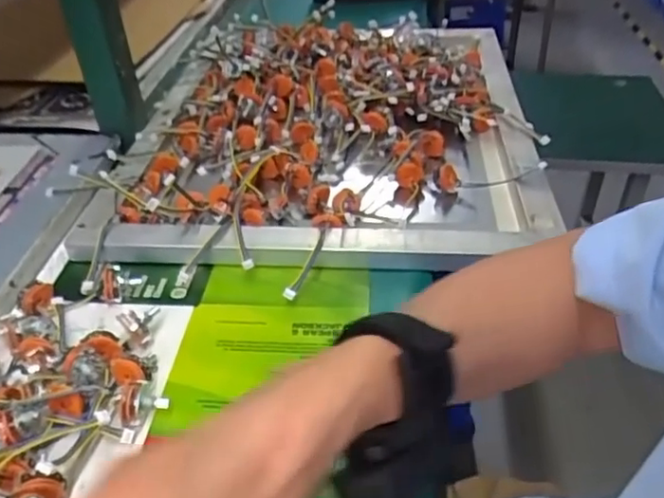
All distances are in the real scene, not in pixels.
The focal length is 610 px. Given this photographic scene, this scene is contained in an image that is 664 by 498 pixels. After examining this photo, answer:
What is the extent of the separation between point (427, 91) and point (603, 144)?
0.663 m

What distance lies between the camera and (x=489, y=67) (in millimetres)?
730

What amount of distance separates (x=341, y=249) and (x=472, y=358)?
191mm

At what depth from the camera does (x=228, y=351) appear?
43.8 centimetres

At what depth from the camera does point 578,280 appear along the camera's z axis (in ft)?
1.090

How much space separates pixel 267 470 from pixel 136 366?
20.9 cm

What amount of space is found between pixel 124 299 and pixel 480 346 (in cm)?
29.1

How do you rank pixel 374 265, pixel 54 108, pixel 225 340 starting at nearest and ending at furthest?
pixel 225 340 < pixel 374 265 < pixel 54 108

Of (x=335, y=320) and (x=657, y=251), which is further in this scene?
(x=335, y=320)

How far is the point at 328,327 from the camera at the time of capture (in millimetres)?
450

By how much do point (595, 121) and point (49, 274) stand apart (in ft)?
3.629

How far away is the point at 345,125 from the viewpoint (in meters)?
0.649

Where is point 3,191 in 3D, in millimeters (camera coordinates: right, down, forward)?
(-309, -55, 560)

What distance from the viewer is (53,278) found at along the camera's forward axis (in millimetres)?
512

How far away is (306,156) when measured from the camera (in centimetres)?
60.8

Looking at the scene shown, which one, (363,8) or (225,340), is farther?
(363,8)

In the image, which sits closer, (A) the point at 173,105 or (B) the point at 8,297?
(B) the point at 8,297

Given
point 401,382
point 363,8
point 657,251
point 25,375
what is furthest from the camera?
point 363,8

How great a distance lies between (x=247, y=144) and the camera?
0.652m

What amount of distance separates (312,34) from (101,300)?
481 millimetres

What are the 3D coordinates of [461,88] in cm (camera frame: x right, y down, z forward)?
(14.7, -18.3, 69.1)

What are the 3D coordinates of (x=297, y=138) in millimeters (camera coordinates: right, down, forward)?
(-39, -122, 664)

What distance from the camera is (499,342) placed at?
328mm
